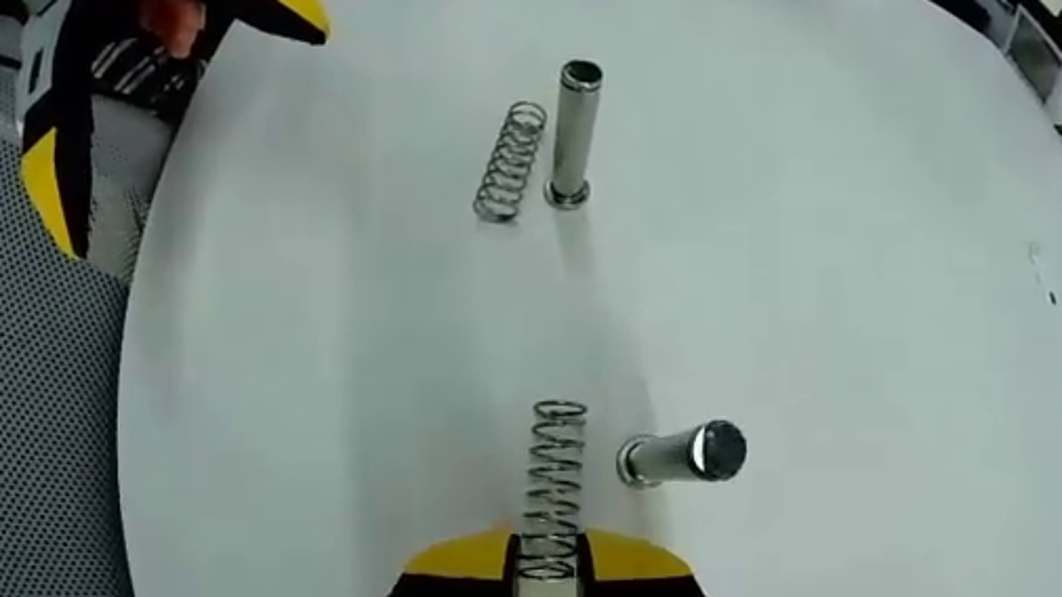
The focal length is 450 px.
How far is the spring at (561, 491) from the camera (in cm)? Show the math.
Real size ≈ 1.6 cm
Edges: (527, 488), (582, 494)
Size in pixels = √((582 - 527)² + (494 - 488)²) = 55 px
Depth = focal length · real size / size in pixels = 450 · 1.6 / 55 = 13.1 cm
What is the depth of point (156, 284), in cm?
14.9
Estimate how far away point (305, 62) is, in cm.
19.3
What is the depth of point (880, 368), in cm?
14.1
